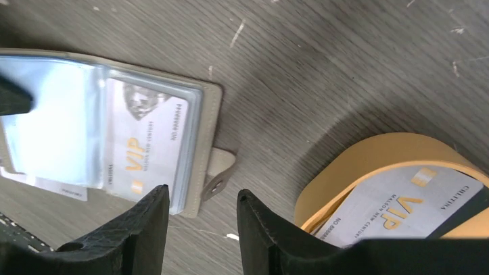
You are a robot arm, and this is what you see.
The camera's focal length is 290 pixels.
Am I, at my fingertips, closer than 0.09 m to the white credit card at <401, 203>? Answer yes or no.
no
What is the separation between the fingertips and the oval tan wooden tray at <387, 151> in metres?
0.092 m
